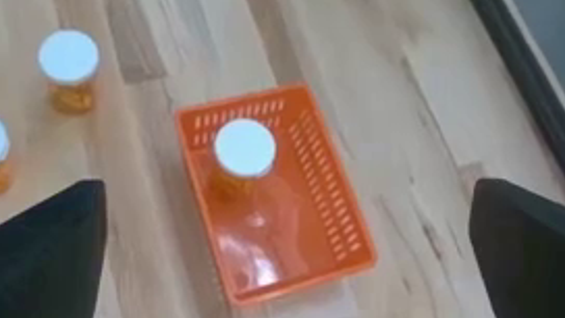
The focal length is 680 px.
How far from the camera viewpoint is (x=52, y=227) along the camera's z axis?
85mm

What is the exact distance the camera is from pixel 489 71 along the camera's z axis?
65.5 cm

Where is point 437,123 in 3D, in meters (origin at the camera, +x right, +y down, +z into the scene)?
(0.137, -0.033, 0.619)

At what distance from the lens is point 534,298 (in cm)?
9.2

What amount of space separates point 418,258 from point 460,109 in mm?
151

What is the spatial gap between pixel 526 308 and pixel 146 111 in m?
0.494

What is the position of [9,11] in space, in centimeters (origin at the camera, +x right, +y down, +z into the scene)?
(-24.3, -13.0, 57.1)

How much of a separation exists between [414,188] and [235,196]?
6.12 inches

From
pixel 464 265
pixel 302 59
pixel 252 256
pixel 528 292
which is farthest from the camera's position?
pixel 302 59

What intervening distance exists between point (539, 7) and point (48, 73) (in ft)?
5.525

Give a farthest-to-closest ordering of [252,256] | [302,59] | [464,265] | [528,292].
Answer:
[302,59]
[464,265]
[252,256]
[528,292]

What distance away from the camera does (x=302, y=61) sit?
24.22 inches

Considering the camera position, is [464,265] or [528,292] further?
[464,265]

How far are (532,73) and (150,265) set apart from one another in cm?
39.3

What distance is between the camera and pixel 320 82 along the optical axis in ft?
2.003

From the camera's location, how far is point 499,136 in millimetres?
628

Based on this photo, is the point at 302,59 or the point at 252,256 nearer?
the point at 252,256

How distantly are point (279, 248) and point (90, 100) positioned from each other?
194 mm

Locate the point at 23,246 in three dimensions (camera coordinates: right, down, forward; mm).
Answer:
(-31, 10, 79)

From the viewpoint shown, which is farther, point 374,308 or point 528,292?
point 374,308

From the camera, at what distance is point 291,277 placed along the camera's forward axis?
53.4 cm

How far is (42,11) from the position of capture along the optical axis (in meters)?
0.579

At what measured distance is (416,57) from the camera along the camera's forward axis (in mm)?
644
